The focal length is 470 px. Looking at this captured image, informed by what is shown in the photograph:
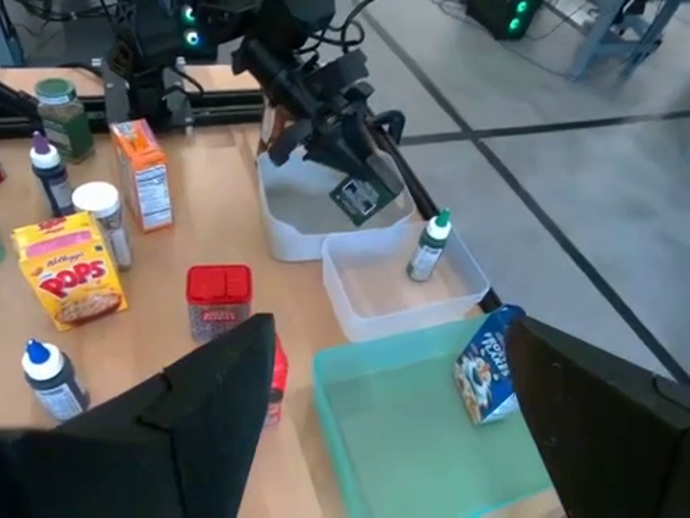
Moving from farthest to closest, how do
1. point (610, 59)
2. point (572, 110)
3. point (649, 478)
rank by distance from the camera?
point (610, 59)
point (572, 110)
point (649, 478)

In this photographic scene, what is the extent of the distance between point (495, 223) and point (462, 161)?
42.7 centimetres

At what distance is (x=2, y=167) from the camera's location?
623 mm

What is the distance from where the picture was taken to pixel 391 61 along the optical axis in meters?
2.89

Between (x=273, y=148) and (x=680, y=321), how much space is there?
2034 millimetres

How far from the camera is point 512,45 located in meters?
3.36

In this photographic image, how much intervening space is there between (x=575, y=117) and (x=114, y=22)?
2851 millimetres

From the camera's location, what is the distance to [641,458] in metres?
0.06

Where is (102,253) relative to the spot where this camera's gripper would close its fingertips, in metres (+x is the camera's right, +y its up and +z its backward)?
(-0.250, 0.023, -0.352)

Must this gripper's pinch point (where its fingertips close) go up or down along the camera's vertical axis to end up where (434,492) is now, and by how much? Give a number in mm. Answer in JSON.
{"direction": "down", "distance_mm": 217}

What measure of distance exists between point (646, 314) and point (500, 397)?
1.76 metres

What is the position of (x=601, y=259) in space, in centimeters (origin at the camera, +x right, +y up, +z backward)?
(113.5, -0.3, -203.6)

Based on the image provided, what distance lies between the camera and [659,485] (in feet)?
0.20

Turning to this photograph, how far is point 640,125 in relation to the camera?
9.564 ft

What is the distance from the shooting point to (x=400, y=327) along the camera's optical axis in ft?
1.80

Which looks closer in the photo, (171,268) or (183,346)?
(183,346)

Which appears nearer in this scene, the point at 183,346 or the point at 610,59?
the point at 183,346

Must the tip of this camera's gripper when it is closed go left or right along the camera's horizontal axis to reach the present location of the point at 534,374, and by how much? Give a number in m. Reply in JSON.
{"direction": "right", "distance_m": 0.026}

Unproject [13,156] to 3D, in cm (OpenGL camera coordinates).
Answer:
(-46.6, 14.5, -65.8)

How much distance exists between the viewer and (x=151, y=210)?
588 mm

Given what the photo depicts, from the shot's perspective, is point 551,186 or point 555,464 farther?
point 551,186

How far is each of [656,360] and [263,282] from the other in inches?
68.35

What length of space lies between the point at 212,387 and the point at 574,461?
6.2 cm

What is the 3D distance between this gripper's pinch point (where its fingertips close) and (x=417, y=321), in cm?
45.3

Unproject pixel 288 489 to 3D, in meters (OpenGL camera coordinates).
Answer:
(-0.054, -0.220, -0.446)

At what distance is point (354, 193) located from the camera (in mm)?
569

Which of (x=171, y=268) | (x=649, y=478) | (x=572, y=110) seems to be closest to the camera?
(x=649, y=478)
